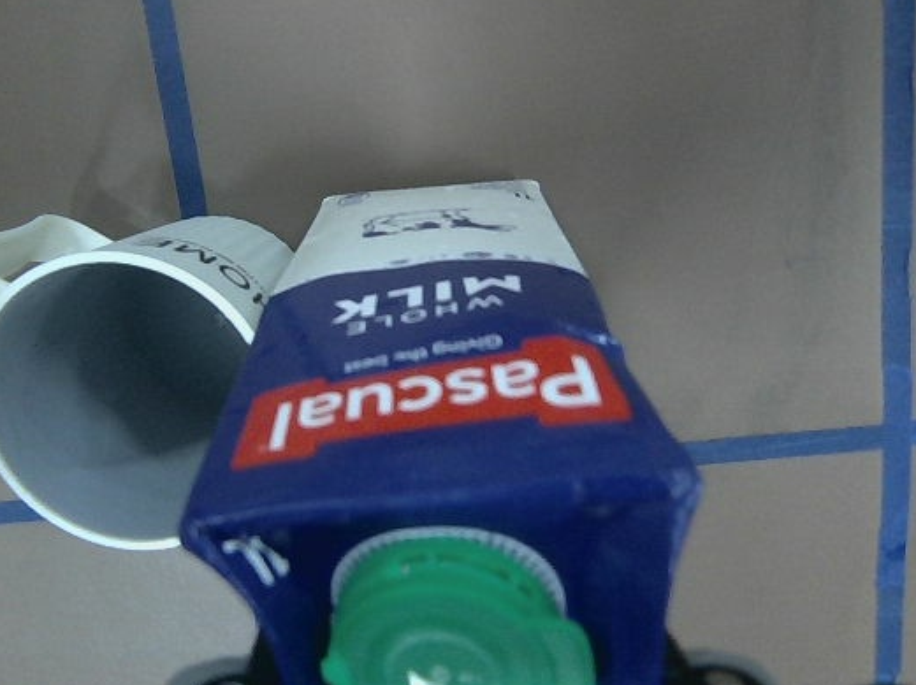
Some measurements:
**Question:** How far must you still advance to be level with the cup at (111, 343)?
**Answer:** That'd be 12.9 cm.

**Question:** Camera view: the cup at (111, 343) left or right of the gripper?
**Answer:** The answer is left.

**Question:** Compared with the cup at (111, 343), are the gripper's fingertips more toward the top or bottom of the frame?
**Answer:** The gripper's fingertips are closer to the bottom edge than the cup at (111, 343).

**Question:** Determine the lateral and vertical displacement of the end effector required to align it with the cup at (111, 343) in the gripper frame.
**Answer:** It's 11.0 cm left and 3.7 cm up.

